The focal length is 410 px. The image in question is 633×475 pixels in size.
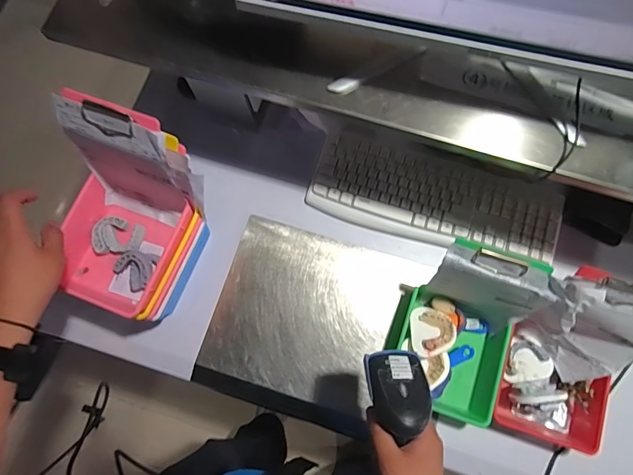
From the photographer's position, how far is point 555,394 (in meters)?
0.565

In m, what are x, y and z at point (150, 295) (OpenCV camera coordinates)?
(-0.219, 0.076, 0.551)

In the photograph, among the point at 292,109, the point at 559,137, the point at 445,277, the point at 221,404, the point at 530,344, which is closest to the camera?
the point at 559,137

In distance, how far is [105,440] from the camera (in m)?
1.321

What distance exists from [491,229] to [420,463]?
41.3cm

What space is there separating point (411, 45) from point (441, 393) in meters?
0.509

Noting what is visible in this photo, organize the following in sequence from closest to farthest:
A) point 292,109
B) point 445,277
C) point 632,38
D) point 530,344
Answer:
point 632,38 → point 445,277 → point 530,344 → point 292,109

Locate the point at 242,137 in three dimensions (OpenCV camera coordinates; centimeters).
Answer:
(-13.6, -18.5, 76.5)

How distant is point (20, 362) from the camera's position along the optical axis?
16.24 inches

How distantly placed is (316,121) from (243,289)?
1.037 ft

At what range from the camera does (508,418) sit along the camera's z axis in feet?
2.064

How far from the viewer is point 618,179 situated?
0.486 meters

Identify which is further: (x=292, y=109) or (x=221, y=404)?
(x=221, y=404)

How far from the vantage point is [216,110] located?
767 mm

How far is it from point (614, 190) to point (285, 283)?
18.89 inches

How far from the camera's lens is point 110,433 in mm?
1327

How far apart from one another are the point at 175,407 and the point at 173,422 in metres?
0.052

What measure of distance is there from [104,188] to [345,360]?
44.9cm

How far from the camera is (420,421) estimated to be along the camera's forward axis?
42.5cm

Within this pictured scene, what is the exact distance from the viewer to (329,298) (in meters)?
0.684

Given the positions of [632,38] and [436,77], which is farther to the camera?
[436,77]

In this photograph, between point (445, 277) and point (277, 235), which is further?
point (277, 235)

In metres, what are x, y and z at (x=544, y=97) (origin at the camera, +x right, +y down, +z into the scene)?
(0.288, -0.177, 0.509)
